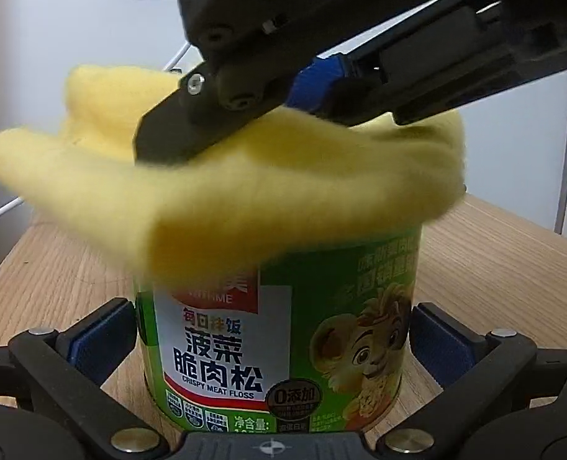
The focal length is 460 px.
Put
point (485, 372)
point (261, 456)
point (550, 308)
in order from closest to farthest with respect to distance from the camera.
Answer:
point (261, 456), point (485, 372), point (550, 308)

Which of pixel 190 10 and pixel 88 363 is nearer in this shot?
pixel 190 10

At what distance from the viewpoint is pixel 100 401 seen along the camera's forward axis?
0.071 metres

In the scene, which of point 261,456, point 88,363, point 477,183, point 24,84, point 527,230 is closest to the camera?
point 261,456

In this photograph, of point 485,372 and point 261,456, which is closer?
point 261,456

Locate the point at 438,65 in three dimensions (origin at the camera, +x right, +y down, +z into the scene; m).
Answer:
(0.039, -0.041, 0.108)

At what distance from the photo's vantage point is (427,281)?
0.814ft

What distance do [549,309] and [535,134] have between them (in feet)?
1.578

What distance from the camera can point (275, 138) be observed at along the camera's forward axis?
105 millimetres

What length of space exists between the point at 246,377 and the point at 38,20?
0.462 metres

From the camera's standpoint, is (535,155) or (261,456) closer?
(261,456)

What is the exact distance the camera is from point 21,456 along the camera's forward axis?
5.3 centimetres

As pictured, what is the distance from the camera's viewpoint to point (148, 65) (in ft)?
1.487

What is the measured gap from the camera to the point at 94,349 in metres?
0.108

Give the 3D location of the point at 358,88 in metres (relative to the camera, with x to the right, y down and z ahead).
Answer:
(0.020, -0.037, 0.116)

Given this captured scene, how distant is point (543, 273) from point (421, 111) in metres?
0.186

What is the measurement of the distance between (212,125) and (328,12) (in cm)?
4.0

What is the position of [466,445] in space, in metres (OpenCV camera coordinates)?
(0.027, 0.032, 0.060)

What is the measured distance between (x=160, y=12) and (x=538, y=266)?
0.422 meters

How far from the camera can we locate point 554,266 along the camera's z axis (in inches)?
10.19

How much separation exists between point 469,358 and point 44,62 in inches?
18.99

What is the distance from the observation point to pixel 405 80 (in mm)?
114

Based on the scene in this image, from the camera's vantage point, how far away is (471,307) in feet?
0.715
